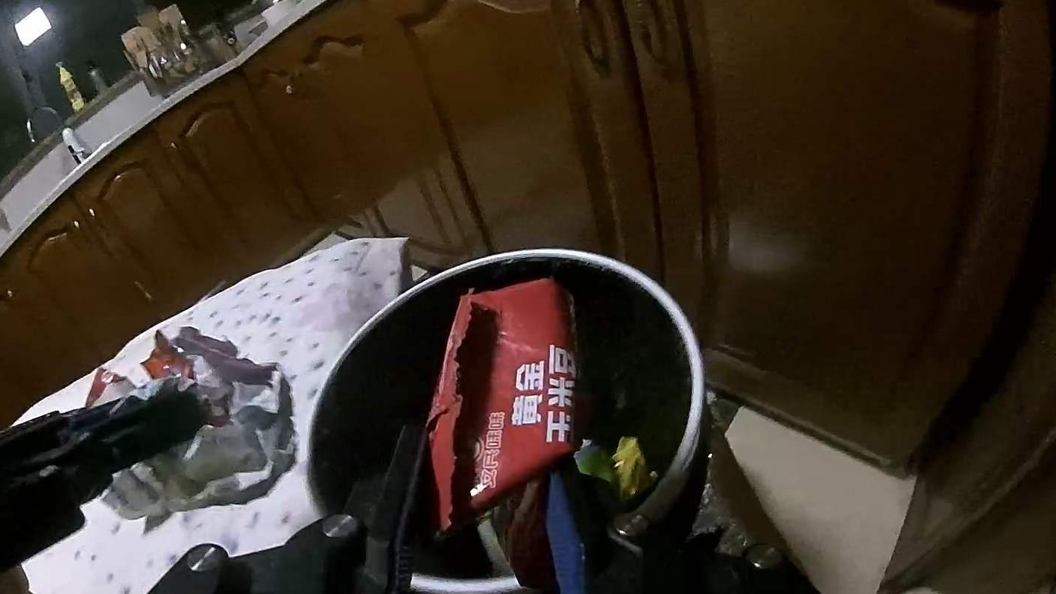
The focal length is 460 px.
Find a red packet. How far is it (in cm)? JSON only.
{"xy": [502, 413], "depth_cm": 11.1}
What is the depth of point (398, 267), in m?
0.425
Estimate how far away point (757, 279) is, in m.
0.480
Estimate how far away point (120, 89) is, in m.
1.210
